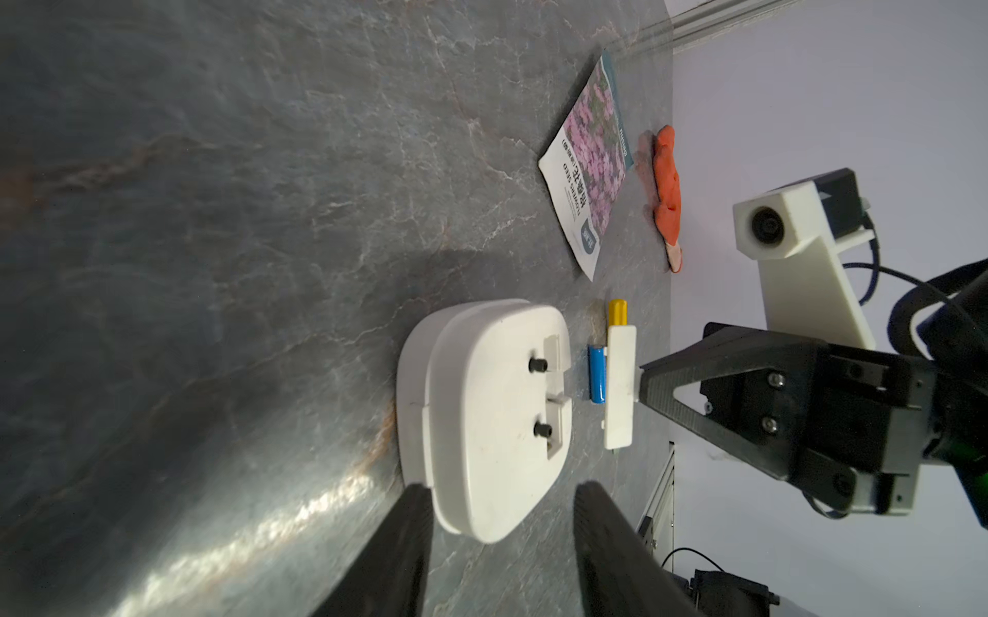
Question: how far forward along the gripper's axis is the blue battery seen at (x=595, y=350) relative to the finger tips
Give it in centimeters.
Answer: Approximately 19.3 centimeters.

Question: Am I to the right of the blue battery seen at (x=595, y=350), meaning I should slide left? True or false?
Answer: False

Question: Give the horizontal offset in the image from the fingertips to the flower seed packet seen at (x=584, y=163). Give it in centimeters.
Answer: Just about 6.8 centimeters right.

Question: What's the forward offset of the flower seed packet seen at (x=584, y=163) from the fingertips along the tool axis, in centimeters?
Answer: Looks like 22.8 centimeters.

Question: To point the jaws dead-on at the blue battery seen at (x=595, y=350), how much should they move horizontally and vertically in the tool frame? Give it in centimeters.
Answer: It's 8.5 centimeters right and 8.4 centimeters down.

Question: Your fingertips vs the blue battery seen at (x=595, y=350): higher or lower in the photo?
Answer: In the photo, the fingertips appear lower than the blue battery seen at (x=595, y=350).

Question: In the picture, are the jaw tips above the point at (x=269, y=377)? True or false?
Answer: False.

